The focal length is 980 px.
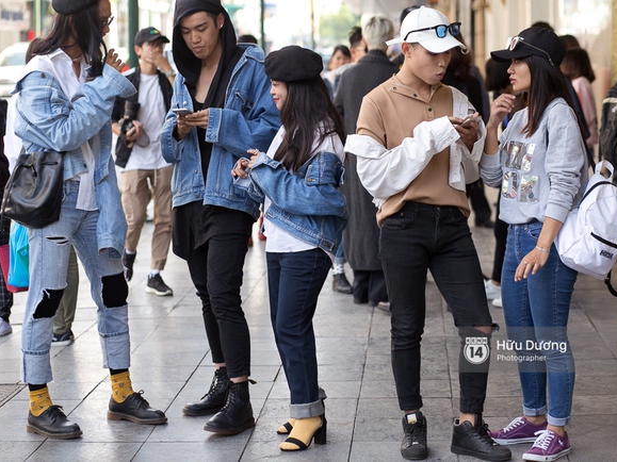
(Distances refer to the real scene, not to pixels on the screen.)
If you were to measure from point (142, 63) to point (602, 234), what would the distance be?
539 cm

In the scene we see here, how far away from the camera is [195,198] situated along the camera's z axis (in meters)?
4.72

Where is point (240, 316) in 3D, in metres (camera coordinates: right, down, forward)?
(-0.32, 0.41, 4.68)

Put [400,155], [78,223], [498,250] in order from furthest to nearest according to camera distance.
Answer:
[498,250]
[78,223]
[400,155]

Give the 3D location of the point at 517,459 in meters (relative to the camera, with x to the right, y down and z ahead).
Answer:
(0.91, 1.00, 4.29)

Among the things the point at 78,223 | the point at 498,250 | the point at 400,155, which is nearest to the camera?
the point at 400,155

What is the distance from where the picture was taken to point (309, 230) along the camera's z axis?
4309 mm

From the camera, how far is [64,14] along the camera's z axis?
463cm

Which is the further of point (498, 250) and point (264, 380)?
point (498, 250)

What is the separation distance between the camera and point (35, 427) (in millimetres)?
4755

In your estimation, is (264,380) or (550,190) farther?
(264,380)

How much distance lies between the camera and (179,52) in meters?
4.76

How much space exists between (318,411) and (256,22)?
1664cm

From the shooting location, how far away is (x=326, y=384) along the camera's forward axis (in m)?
5.45

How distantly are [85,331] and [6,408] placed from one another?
5.63 ft

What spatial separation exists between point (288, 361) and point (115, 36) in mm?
12171

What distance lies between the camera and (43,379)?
15.6 ft

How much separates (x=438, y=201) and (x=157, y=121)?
4.73 m

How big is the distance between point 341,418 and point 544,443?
42.2 inches

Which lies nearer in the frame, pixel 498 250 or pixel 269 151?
pixel 269 151

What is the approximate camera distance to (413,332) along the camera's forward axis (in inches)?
167

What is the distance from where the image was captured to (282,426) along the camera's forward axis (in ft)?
15.3

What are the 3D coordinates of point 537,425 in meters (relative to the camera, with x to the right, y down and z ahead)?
(1.05, 0.89, 4.50)
